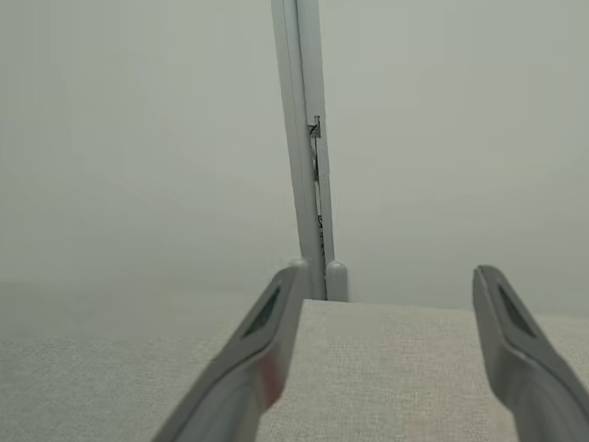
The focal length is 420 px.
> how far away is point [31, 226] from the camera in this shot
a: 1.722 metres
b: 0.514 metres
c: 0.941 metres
c: 0.941 metres
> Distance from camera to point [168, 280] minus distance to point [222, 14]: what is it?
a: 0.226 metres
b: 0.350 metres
a: 0.226 metres
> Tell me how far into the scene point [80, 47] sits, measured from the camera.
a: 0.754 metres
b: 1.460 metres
a: 0.754 metres
